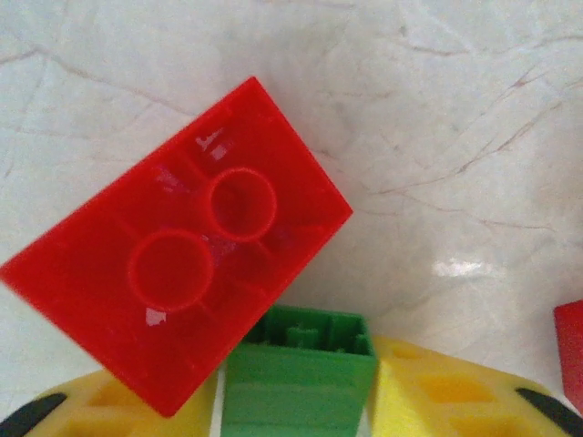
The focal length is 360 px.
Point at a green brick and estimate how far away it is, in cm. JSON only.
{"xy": [301, 372], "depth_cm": 7.4}
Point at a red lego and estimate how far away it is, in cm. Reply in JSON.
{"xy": [567, 314], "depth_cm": 8.4}
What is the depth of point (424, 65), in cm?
6.7
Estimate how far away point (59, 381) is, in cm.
9.7
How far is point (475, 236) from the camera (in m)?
0.080
